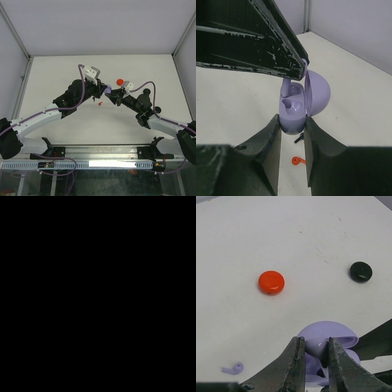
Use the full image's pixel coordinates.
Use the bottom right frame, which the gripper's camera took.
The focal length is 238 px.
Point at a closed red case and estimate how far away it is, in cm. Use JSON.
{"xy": [271, 282], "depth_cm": 44.3}
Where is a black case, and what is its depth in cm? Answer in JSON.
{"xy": [360, 271], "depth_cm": 49.9}
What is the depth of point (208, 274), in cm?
44.4
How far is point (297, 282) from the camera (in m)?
0.476
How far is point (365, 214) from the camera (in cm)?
62.5
